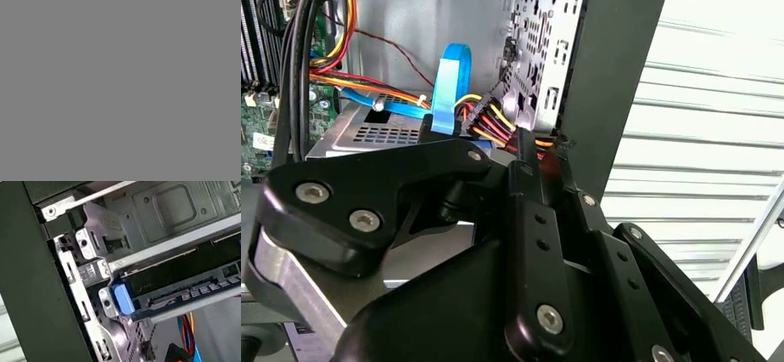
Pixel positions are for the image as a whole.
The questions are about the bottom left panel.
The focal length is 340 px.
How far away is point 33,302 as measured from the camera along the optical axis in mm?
179

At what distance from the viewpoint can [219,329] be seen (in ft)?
1.11

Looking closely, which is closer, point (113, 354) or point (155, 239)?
point (113, 354)

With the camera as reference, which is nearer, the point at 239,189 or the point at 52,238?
the point at 52,238

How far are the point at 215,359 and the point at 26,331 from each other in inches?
8.89

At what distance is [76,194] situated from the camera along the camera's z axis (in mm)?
175

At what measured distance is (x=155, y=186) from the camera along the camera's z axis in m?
0.33

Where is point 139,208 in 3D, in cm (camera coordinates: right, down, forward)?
(1.9, -6.3, 33.3)

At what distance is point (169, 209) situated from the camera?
330mm

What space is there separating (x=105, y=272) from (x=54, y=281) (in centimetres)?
3.0

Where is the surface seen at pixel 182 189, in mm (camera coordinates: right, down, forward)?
(61, -81, 326)

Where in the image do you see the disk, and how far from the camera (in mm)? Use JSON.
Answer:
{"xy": [218, 284], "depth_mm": 189}

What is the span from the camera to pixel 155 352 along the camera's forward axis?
34.8 centimetres

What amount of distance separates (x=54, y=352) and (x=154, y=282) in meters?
0.07

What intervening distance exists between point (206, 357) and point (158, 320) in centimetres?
17.1

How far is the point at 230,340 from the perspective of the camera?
0.34 metres

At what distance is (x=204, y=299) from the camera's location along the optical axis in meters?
0.19

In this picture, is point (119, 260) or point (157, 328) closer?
point (119, 260)
